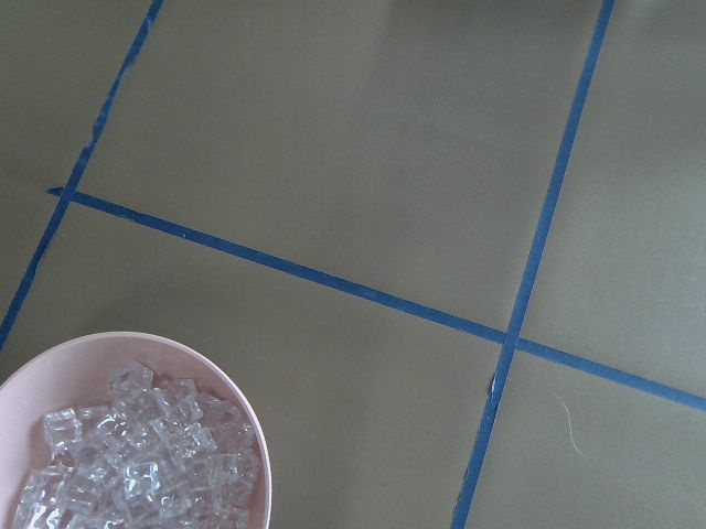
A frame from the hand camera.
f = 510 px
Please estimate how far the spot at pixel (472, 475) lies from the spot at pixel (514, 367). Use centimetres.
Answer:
about 9.1 centimetres
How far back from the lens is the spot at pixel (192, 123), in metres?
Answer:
about 0.460 metres
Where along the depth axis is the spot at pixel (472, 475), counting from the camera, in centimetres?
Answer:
about 40.0 centimetres
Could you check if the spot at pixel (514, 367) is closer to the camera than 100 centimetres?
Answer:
yes
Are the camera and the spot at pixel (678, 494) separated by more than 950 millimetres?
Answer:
no
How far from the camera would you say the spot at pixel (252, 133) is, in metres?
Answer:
about 0.456 metres
